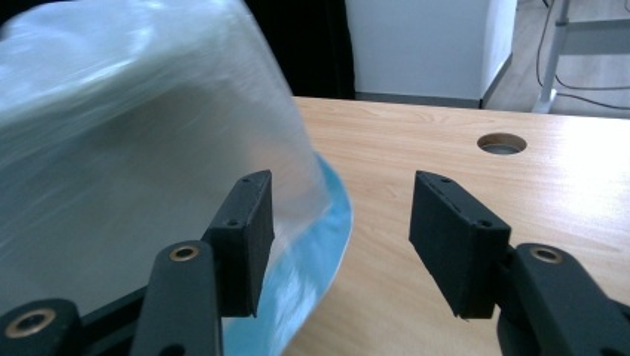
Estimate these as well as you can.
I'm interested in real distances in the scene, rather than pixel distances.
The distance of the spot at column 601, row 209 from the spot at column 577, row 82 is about 2004 mm.
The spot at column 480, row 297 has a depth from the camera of 75 mm.
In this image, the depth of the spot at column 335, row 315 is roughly 233 mm.
